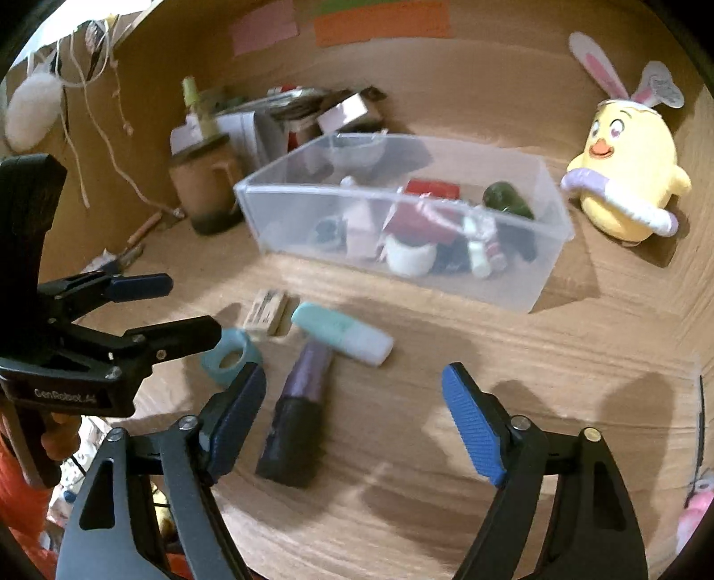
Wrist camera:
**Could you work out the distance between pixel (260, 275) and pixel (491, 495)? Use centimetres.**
24.7

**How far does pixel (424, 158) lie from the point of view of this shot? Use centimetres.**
27.5

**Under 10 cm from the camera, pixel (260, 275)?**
No

